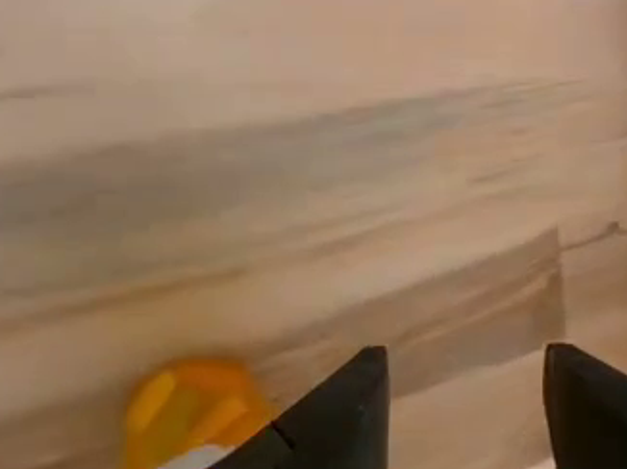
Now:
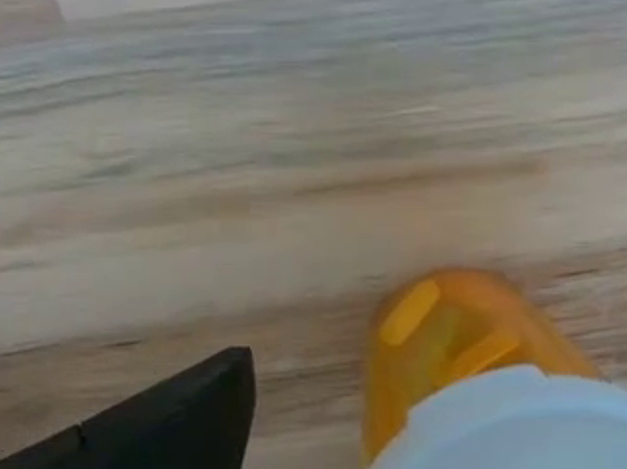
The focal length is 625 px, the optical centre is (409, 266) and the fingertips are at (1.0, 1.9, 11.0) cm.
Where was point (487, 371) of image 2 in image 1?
[219, 435]
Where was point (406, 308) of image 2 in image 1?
[149, 395]
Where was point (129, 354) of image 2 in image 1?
out of view
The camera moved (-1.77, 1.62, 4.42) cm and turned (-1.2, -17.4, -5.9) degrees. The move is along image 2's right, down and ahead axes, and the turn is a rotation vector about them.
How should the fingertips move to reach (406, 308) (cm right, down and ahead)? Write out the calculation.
Match in image 1: (149, 395)
Lens distortion: small
Corrected for the turn = (149, 395) rotated by (1.2, 17.4, 5.9) degrees = (342, 356)
Disparity in x = 342 − 406 = -64 px
Pixels from centre = 342 − 409 = -67 px
Depth = (focal length × move right − pixels from centre × move ahead) ÷ disparity = (625 × (-1.77) − (-67) × 4.42) ÷ (-64) = (-1106.25 − (-296.14)) ÷ (-64) = -810.11 ÷ (-64) = 12.7 cm
Right of the camera = (x − centre x) × depth ÷ focal length = (406 − 409) × 12.7 ÷ 625 = -0.1 cm
Down from the camera = (y − centre y) × depth ÷ focal length = (308 − 266) × 12.7 ÷ 625 = 0.9 cm
Offset = (right, down, depth) − fingertips = (-0.1, 0.9, 12.7) − (1.0, 1.9, 11.0) = (-1.1, -1.0, 1.7) cm
Is that point where the fingertips would close? no
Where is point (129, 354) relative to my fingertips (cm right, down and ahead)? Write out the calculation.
Match in image 1: out of view, so can't triangulate
Depth by eye ≈ 12.7 cm
Right of the camera = (x − centre x) × depth ÷ focal length = (129 − 409) × 12.7 ÷ 625 = -5.7 cm
Down from the camera = (y − centre y) × depth ÷ focal length = (354 − 266) × 12.7 ÷ 625 = 1.8 cm
Offset = (right, down, depth) − fingertips = (-5.7, 1.8, 12.7) − (1.0, 1.9, 11.0) = (-6.7, -0.1, 1.7) cm
Is that point where the fingertips would close? no
